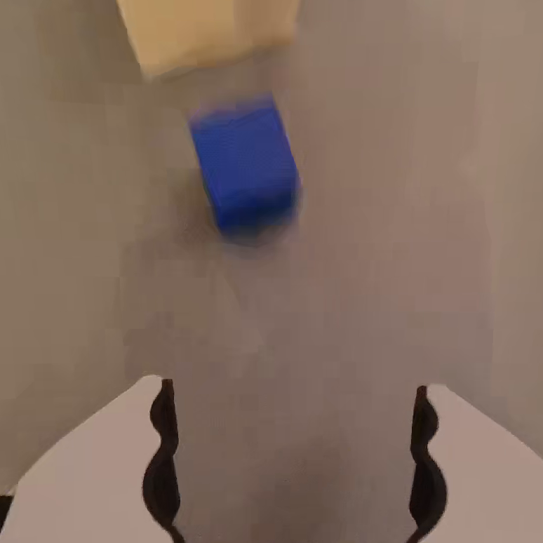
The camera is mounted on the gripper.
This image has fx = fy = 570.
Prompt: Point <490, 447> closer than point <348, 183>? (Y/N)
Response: Y.

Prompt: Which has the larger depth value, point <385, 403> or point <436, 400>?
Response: Of point <385, 403> and point <436, 400>, the more remote from the camera is point <385, 403>.

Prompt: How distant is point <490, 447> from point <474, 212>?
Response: A string stretched from point <474, 212> to point <490, 447> would measure 112 millimetres.

